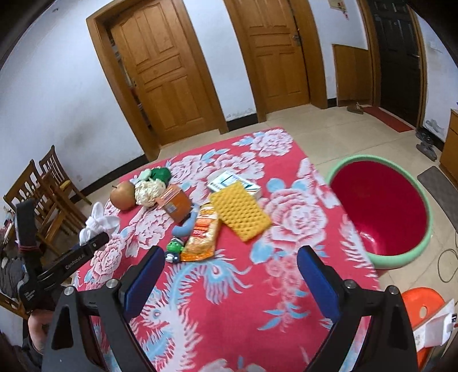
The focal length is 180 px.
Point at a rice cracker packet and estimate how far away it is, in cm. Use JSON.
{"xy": [201, 244], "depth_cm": 23.3}
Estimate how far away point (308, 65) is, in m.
1.577
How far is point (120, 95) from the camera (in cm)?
130.2
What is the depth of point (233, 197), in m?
0.248
